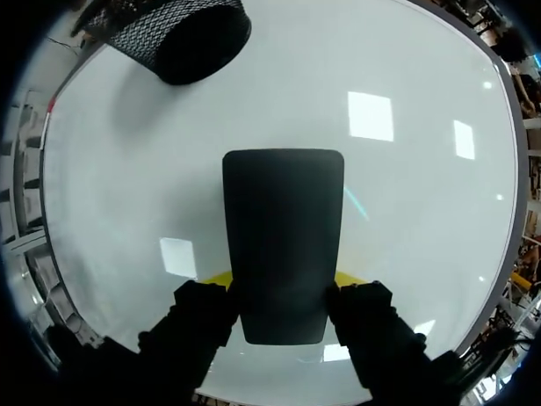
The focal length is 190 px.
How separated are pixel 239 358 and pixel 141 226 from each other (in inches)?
6.21

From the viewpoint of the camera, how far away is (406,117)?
88mm

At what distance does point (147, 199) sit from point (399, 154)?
17.8cm

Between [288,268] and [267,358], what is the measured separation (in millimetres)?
130

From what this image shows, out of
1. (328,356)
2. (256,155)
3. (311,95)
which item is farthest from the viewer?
(328,356)

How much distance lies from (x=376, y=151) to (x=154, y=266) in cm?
18.7

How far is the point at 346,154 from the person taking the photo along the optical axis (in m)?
0.098

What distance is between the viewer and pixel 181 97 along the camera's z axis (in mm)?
103

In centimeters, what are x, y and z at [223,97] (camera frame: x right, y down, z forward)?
(-3.0, -6.6, 10.1)

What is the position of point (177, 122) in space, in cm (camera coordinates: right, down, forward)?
(-6.4, -5.4, 10.6)

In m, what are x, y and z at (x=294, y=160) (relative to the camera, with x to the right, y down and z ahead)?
(0.010, -0.017, 0.074)

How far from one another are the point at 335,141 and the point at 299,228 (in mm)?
56

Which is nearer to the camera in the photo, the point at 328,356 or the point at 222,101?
the point at 222,101

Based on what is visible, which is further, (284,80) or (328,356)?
(328,356)

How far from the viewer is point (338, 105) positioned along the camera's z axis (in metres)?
0.094

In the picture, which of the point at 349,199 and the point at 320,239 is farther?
the point at 349,199

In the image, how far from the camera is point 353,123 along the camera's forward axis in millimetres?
94

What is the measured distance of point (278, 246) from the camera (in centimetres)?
8.1

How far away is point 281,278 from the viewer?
0.084 metres

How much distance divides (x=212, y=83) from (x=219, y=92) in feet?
0.035

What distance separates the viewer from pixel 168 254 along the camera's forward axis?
0.123m

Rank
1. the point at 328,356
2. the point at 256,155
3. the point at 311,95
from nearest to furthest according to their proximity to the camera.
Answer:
the point at 256,155 → the point at 311,95 → the point at 328,356

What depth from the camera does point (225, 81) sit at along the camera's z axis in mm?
99
